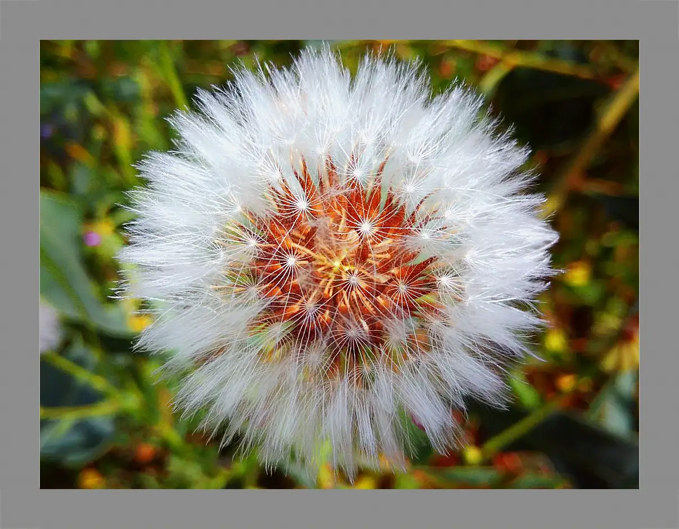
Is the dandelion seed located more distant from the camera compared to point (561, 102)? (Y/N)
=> N
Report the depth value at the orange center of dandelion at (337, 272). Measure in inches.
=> 3.3 inches
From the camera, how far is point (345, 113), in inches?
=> 3.4 inches
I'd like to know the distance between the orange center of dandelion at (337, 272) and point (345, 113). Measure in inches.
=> 0.7 inches
